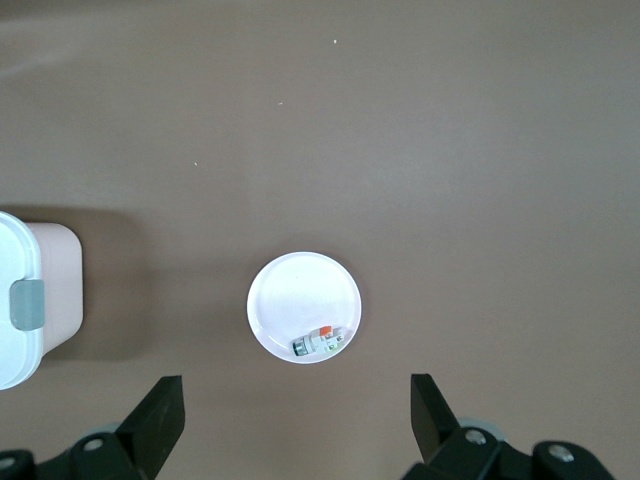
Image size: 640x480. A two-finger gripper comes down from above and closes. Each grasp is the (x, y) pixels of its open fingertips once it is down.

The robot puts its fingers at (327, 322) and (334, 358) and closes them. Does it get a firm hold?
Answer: Yes

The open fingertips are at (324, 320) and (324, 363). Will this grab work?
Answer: Yes

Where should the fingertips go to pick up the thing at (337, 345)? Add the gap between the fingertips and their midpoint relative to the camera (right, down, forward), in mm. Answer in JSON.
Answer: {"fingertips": [[297, 364], [302, 326]], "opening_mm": 67, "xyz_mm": [-37, 172, 639]}

